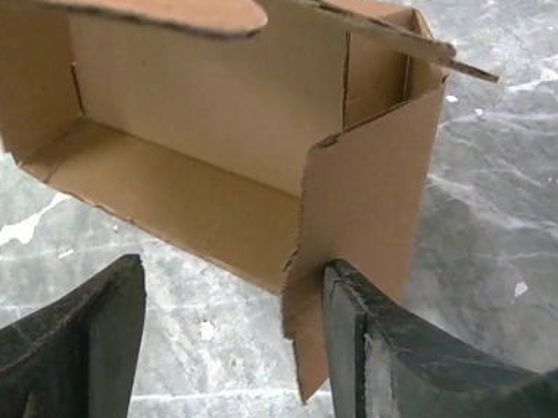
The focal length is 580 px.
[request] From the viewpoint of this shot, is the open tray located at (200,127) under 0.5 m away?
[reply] yes
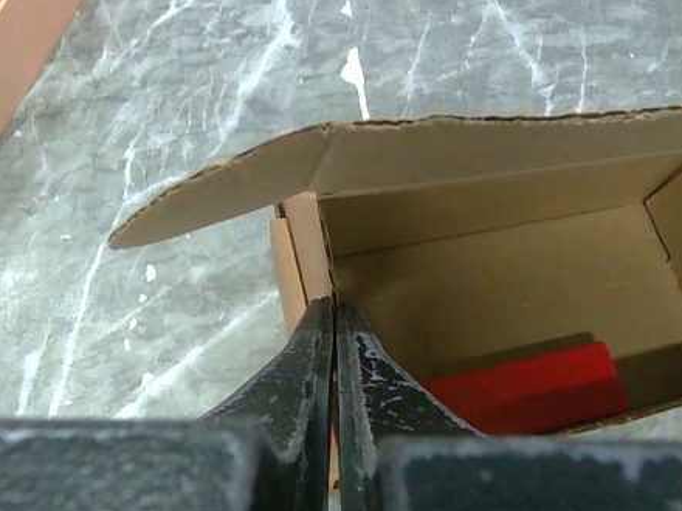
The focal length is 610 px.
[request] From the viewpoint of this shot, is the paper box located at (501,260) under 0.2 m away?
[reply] no
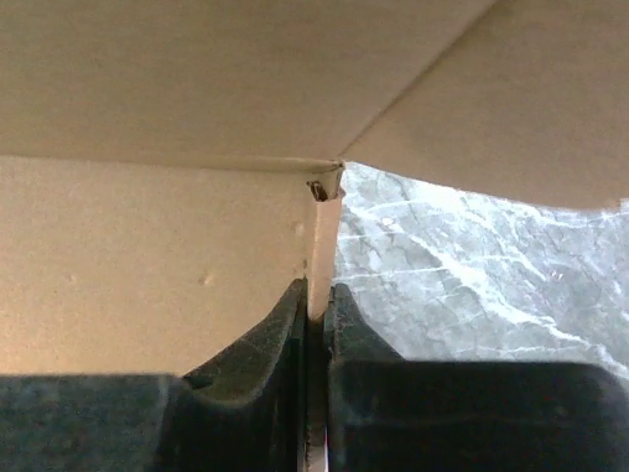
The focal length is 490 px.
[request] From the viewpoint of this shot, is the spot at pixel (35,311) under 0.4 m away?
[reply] yes
